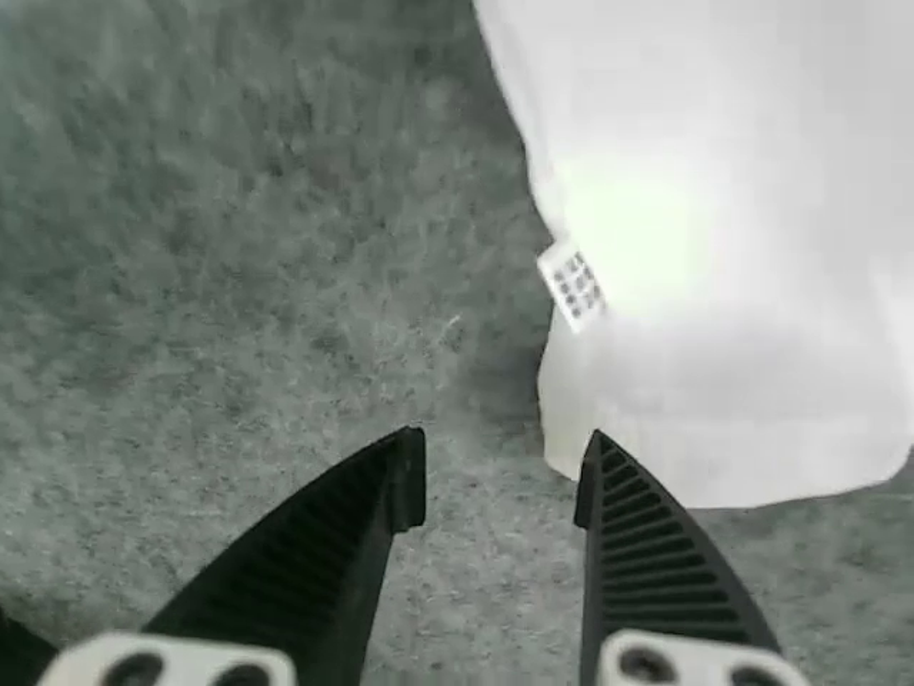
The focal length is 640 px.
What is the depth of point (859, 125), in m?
0.114
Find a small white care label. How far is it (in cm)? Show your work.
Pixel: (569, 279)
Edges: (552, 246), (591, 322)
Apparent size = √((591 - 552)² + (322 - 246)²) = 85 px
Physical size ≈ 1.8 cm
Distance from the camera = focal length · physical size / apparent size = 640 · 1.8 / 85 = 13.6 cm
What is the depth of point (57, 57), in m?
0.112
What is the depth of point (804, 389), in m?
0.138
